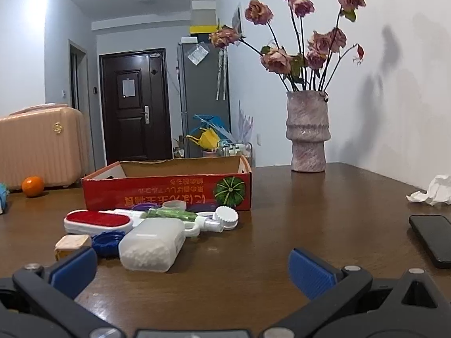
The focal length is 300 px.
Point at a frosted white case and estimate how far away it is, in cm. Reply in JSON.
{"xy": [153, 245], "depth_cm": 32.7}
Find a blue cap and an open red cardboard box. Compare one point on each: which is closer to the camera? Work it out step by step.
Blue cap: at (108, 243), depth ≈ 37.4 cm
Open red cardboard box: at (167, 189), depth ≈ 53.5 cm
Comparison: 37.4 < 53.5
Closer: blue cap
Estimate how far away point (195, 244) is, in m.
0.408
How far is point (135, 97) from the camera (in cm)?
490.1
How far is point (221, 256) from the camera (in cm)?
36.5
